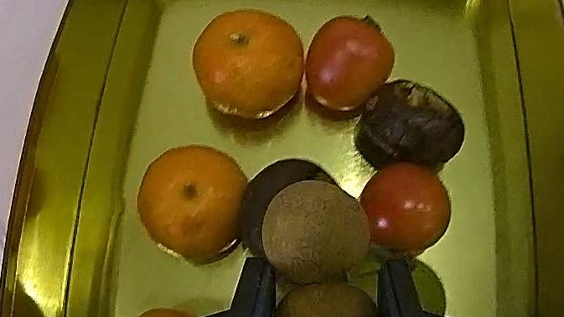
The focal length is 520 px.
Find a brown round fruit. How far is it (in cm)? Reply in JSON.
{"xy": [317, 231], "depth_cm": 11.8}
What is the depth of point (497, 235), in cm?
18.5
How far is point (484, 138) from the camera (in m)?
0.199
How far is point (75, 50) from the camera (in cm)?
16.2
